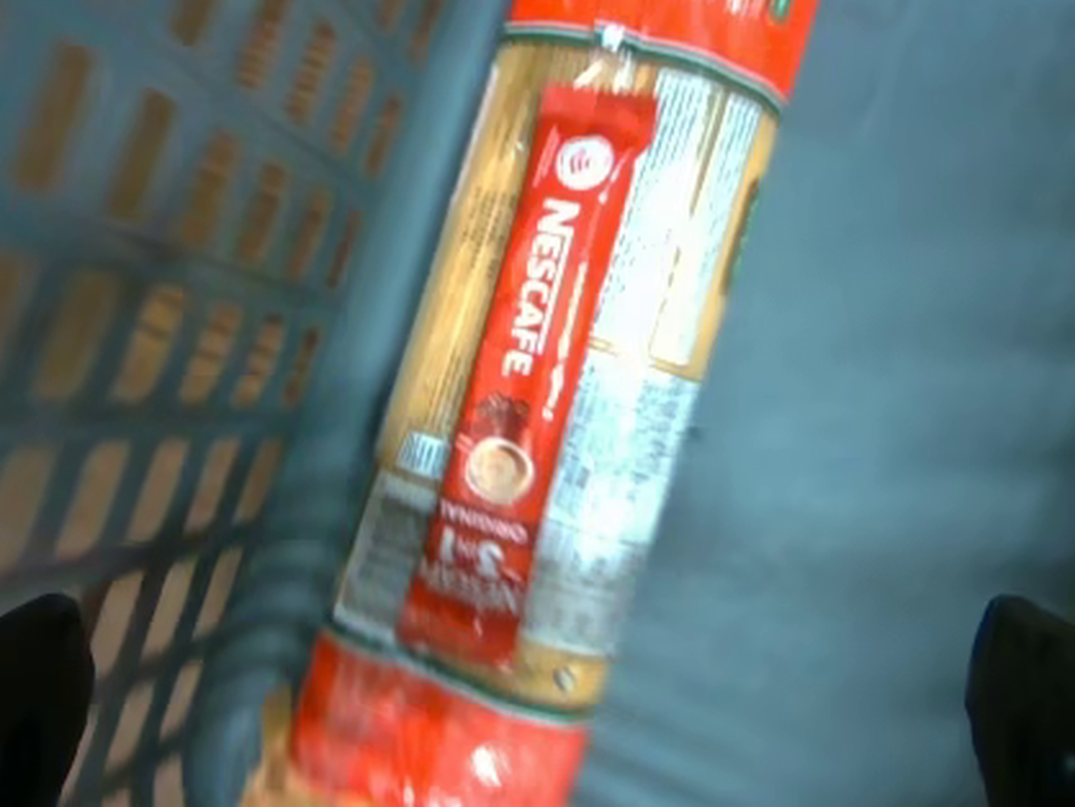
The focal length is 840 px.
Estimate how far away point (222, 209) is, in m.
0.184
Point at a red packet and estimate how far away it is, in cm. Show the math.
Pixel: (595, 127)
Opposite edges: (451, 657), (601, 93)
Size in pixels = √((601 - 451)² + (657 - 93)²) = 584 px
True size ≈ 15.7 cm
Depth = focal length × true size / size in pixels = 840 × 15.7 / 584 = 22.6 cm
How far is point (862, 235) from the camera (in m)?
0.249
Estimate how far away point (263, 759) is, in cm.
24.2
